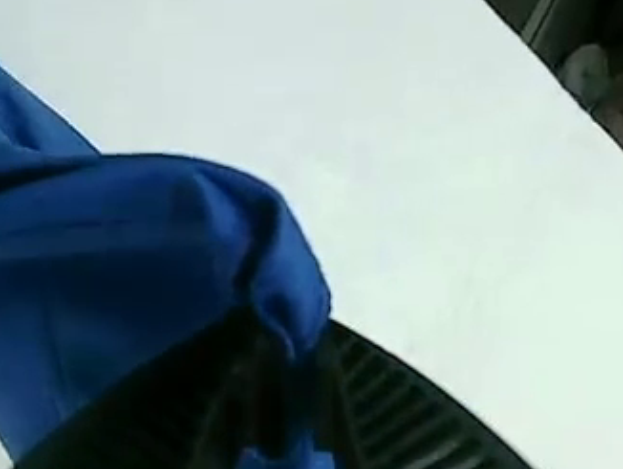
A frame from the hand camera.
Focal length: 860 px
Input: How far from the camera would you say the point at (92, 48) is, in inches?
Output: 11.7 inches
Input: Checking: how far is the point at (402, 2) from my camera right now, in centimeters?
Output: 37.6 centimeters
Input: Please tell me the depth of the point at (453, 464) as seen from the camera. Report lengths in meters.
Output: 0.101 meters
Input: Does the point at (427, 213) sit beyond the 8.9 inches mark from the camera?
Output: Yes
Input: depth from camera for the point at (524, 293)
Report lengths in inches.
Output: 14.4 inches
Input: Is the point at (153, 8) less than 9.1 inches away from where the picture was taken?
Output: No
